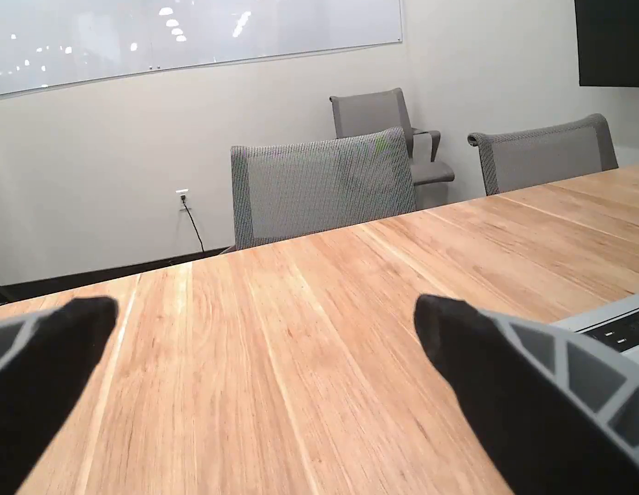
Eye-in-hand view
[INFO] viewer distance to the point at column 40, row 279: 246 cm
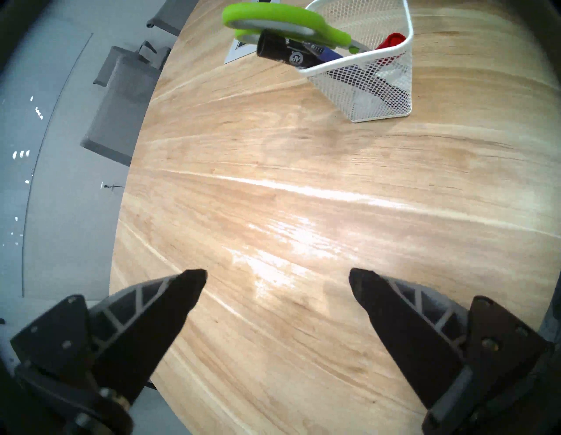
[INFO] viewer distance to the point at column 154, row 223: 52 cm
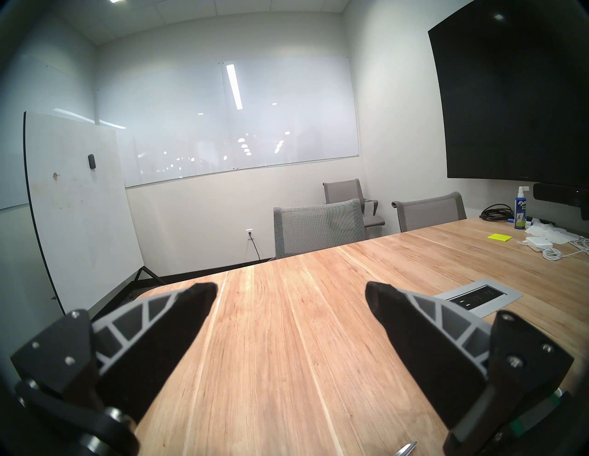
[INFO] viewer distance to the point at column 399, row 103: 176 cm
